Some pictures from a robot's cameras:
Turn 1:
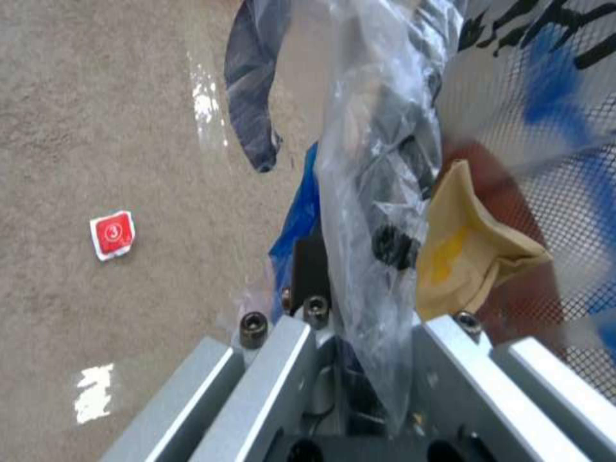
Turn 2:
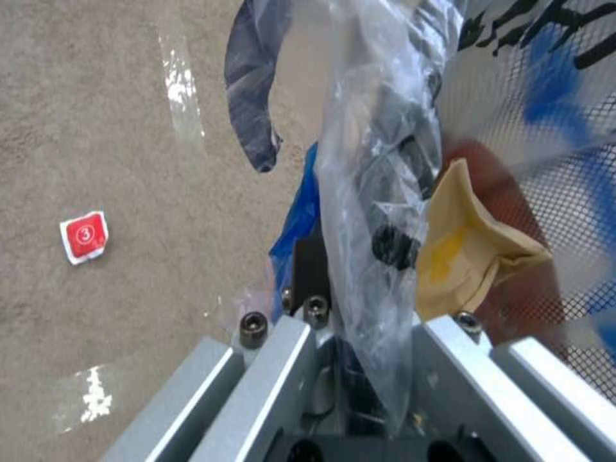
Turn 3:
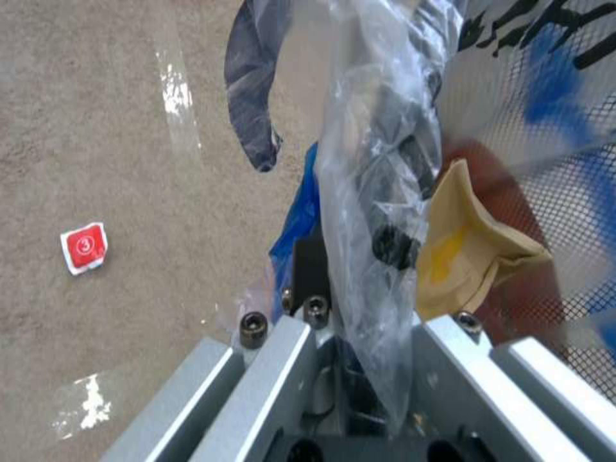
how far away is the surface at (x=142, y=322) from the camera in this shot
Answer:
Its depth is about 39.3 centimeters.
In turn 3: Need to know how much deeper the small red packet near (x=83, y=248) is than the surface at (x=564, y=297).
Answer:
Roughly 20.5 centimeters farther from the camera.
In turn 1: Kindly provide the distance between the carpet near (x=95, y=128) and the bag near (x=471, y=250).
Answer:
It comes to 48.1 centimeters.
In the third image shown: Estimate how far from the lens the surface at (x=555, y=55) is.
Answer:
The depth is 15.2 centimeters.
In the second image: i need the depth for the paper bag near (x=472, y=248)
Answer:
It's 18.3 centimeters away.
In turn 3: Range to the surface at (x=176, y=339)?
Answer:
Roughly 40.1 centimeters from the viewpoint.
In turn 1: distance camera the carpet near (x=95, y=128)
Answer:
The camera is 43.5 centimeters from the carpet near (x=95, y=128).
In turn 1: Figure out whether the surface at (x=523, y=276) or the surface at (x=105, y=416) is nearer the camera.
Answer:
The surface at (x=523, y=276) sits closer.
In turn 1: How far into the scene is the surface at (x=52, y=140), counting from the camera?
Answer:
Looks like 41.0 centimeters.
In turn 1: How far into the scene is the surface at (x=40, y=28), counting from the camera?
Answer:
45.0 centimeters, roughly.
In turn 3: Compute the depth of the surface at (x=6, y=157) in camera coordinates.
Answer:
The depth is 39.4 centimeters.
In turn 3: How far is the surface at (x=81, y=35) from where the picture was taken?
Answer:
That's 47.4 centimeters.
